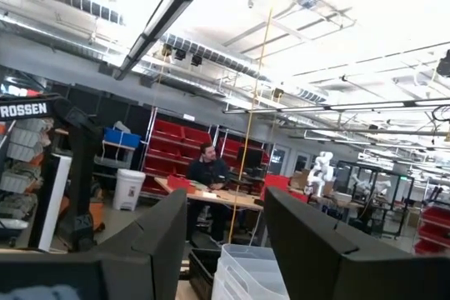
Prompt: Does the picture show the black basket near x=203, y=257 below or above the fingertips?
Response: below

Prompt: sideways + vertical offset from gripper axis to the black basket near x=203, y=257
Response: left by 2 millimeters, down by 317 millimeters

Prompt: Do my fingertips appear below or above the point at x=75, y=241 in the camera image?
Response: above

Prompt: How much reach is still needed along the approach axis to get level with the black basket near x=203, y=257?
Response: approximately 315 millimeters

